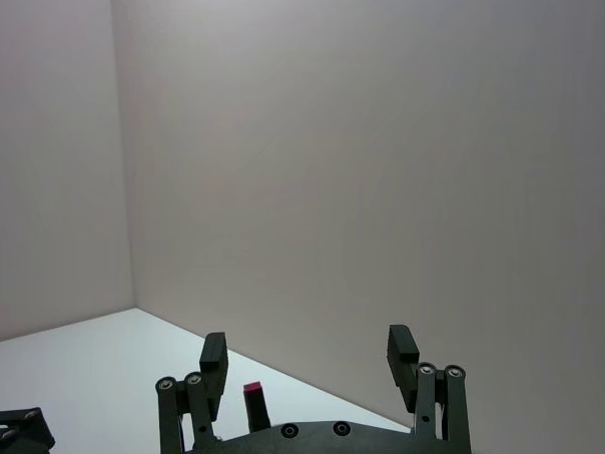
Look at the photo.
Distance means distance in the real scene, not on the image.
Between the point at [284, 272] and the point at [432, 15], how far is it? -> approx 38.4 cm
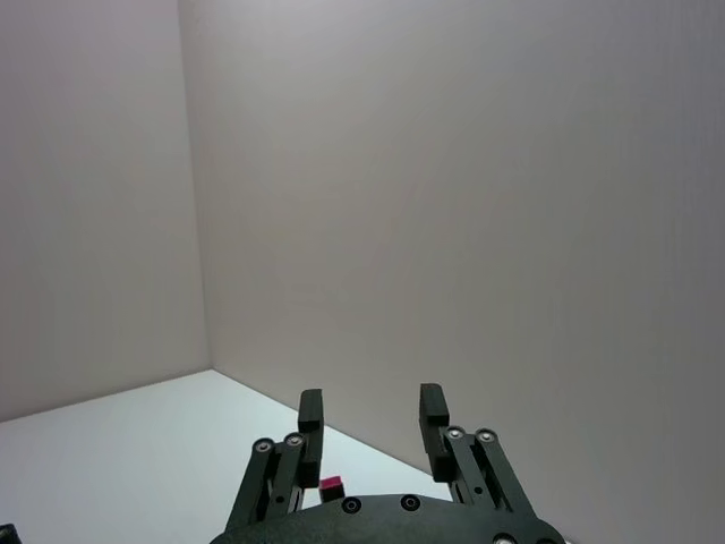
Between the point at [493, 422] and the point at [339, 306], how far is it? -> approx 24.9 cm
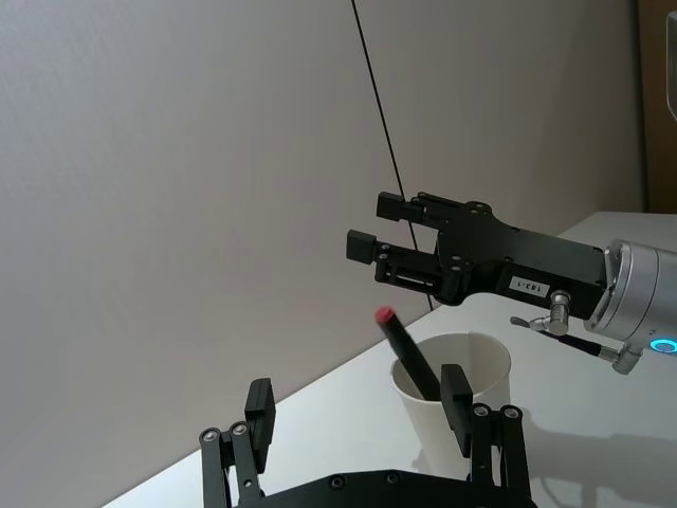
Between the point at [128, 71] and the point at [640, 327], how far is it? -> approx 45.8 cm
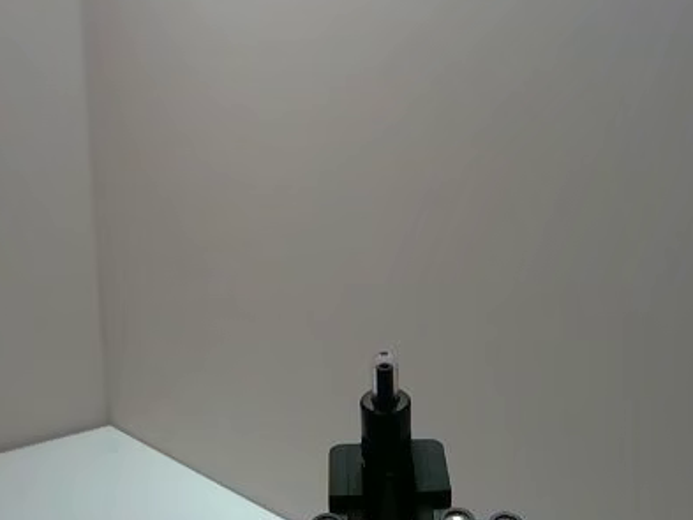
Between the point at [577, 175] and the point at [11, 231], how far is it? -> approx 69.0 cm
